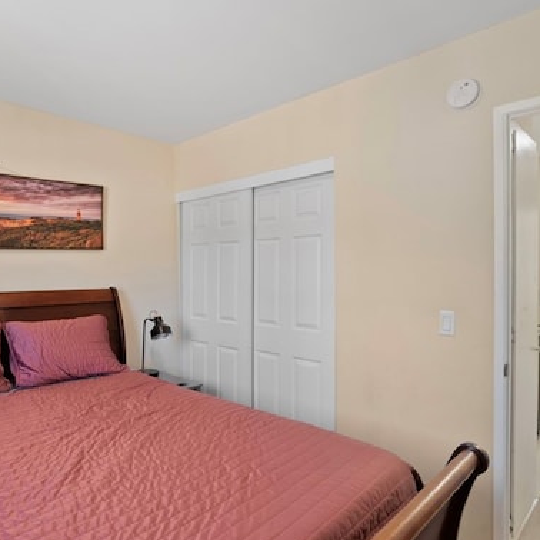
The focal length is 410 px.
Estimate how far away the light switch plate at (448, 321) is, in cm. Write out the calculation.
Edge pixels: (447, 310), (447, 336)
Actual span: about 12.5 cm
Apparent span = 336 - 310 = 26 px
Depth = focal length * actual span / apparent span = 410 * 12.5 / 26 = 197.1 cm
